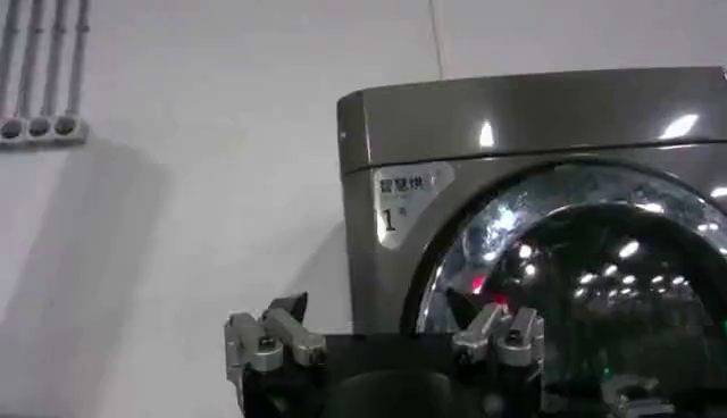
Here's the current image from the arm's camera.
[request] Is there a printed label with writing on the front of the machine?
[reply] Yes, there is a printed label on the front of the machine.
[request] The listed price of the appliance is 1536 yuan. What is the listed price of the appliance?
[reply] 1536 yuan
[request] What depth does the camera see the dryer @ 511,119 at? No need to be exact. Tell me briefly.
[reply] It's 0.6 m away.
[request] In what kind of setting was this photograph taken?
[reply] Indoors, beside a plain wall
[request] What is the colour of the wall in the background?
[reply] White
